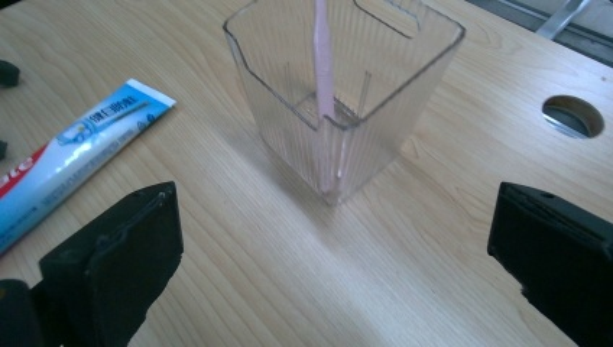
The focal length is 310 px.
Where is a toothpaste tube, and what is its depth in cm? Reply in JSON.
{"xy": [36, 184], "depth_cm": 23.0}
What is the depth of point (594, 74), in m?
0.298
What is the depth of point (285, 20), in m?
0.215
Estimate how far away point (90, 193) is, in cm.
25.4
